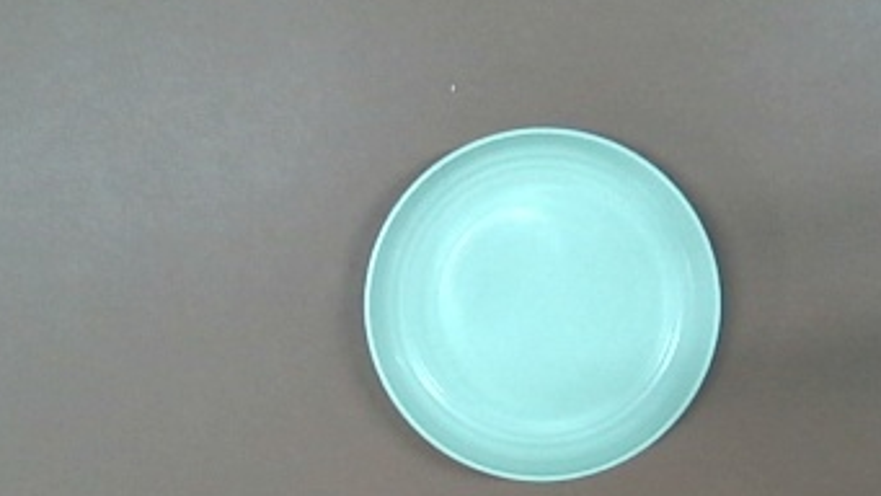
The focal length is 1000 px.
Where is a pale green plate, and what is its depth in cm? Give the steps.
Pixel: (546, 282)
Endpoints: (417, 430), (667, 179)
Size in the image = sqrt((667 - 417)^2 + (430 - 179)^2) = 354 px
Physical size: about 18.8 cm
Distance = focal length * physical size / size in the image = 1000 * 18.8 / 354 = 53.1 cm
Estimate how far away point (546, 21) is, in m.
0.519
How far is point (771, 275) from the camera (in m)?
0.537
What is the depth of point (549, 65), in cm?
52.4
